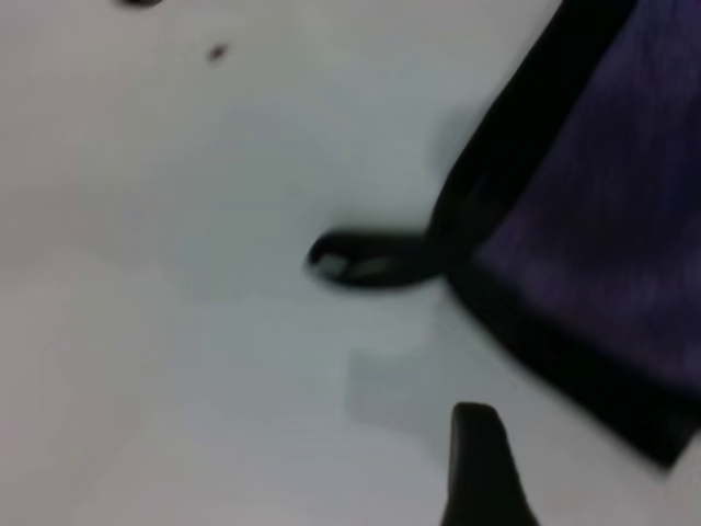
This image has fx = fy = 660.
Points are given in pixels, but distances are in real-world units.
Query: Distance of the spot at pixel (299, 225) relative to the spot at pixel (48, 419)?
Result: Roughly 0.11 m
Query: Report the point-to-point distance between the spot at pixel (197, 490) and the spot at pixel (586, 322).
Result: Roughly 0.14 m
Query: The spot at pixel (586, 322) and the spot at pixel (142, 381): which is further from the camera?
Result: The spot at pixel (142, 381)
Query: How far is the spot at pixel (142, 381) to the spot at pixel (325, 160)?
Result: Roughly 0.10 m
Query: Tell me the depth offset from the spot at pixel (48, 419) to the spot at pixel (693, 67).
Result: Roughly -0.05 m
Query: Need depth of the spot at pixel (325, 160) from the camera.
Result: Roughly 0.22 m
